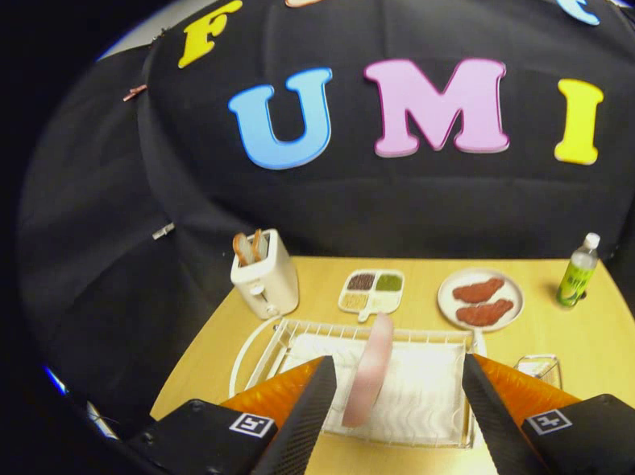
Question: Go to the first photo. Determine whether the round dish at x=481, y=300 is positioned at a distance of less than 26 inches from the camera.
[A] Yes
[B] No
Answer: A

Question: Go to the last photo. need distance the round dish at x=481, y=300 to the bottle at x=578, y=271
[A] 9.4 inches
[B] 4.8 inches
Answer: A

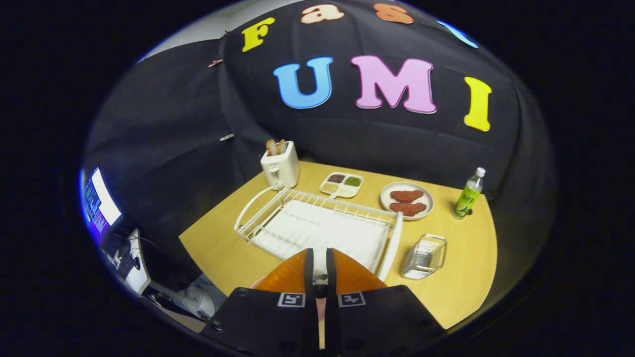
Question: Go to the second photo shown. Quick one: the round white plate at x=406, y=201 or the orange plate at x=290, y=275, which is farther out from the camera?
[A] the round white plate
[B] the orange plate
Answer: A

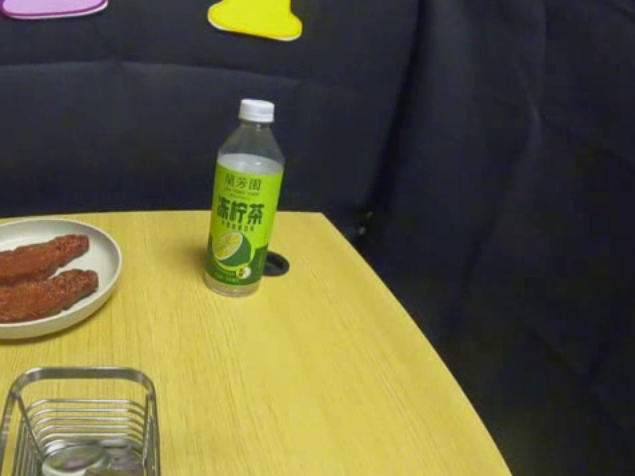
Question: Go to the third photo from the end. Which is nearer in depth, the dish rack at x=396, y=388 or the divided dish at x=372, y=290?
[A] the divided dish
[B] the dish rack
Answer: B

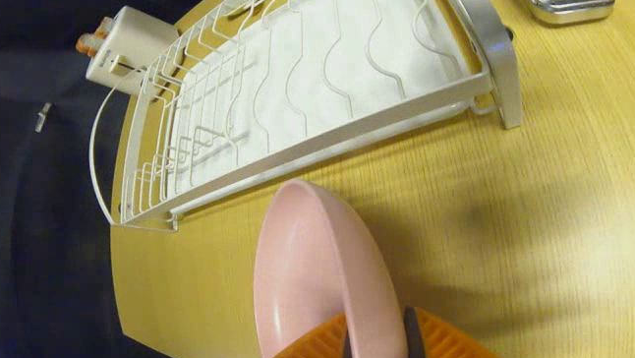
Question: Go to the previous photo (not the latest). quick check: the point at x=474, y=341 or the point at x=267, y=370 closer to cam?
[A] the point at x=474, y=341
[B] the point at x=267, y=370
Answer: B

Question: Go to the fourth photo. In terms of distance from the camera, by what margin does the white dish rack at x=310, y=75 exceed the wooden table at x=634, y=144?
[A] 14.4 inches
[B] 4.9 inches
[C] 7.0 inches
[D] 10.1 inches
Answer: C

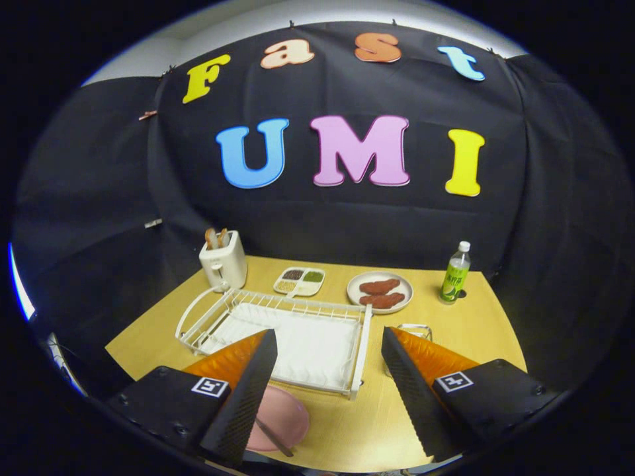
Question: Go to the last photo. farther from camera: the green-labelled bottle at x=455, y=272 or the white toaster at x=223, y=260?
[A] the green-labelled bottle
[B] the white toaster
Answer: B

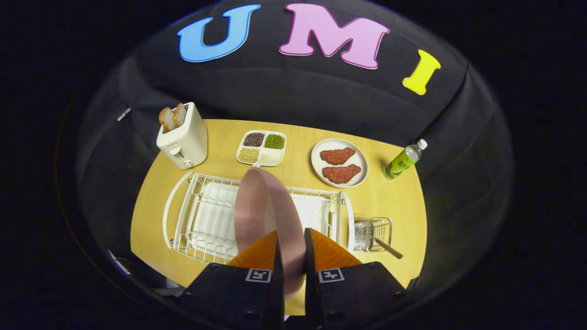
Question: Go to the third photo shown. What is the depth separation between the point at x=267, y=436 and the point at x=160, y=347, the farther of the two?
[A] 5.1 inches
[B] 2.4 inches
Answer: B

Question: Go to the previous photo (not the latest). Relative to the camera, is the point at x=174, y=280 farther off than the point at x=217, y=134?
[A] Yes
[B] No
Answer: A

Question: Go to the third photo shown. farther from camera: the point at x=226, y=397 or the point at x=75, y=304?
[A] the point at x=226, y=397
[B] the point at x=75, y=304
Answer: B

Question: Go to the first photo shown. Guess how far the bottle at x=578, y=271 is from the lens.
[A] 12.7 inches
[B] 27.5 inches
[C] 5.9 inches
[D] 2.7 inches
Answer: A

